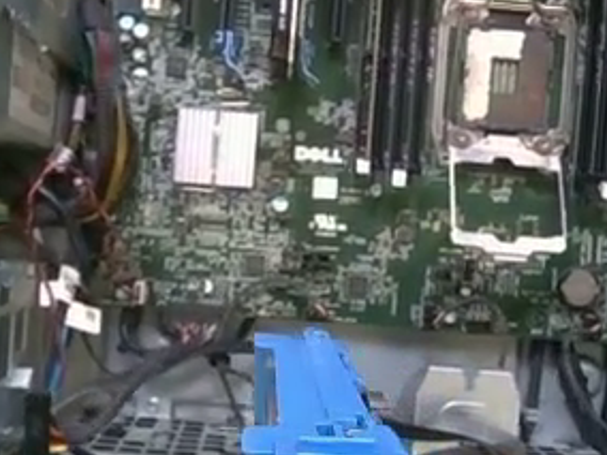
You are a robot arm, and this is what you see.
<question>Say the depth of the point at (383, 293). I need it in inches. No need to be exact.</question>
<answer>19</answer>
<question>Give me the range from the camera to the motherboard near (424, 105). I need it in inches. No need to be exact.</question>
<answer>19</answer>
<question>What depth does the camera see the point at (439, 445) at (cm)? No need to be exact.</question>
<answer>38</answer>
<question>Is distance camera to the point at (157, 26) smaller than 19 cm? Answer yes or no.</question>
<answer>No</answer>
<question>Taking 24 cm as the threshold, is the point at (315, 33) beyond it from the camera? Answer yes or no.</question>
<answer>Yes</answer>
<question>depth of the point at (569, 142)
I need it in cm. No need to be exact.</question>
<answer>48</answer>
